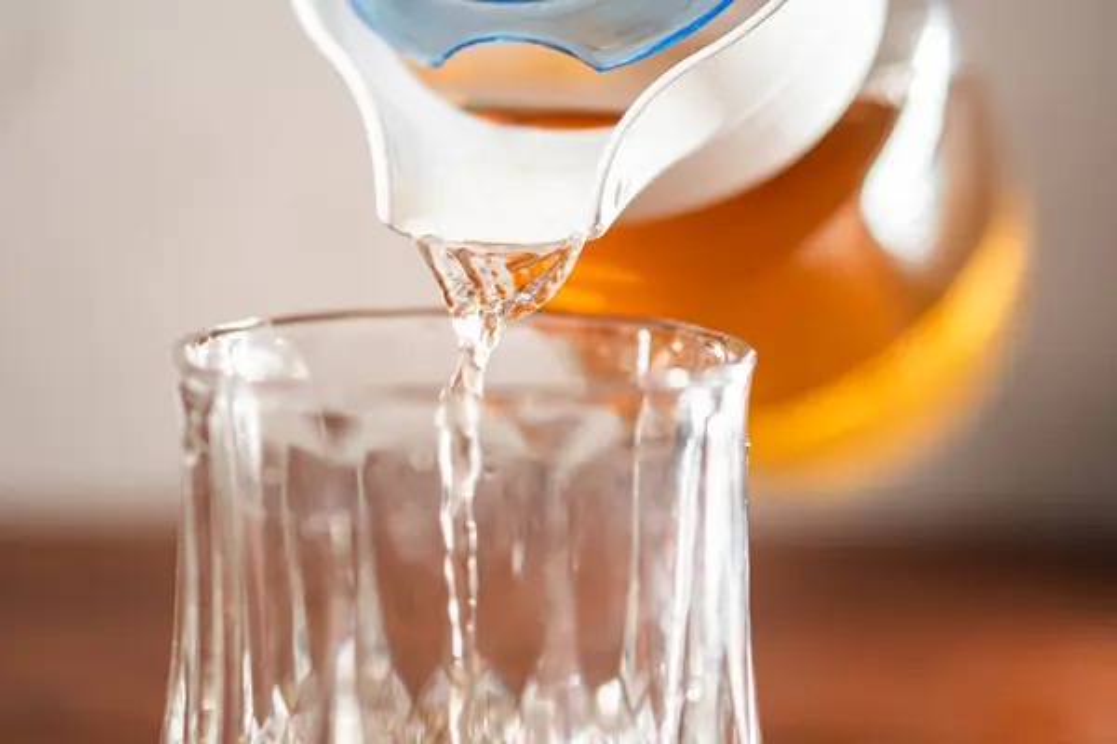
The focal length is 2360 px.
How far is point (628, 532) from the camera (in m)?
0.316
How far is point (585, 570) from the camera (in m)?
0.316
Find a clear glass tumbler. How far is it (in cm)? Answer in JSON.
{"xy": [544, 540], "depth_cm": 31.5}
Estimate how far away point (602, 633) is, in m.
0.319
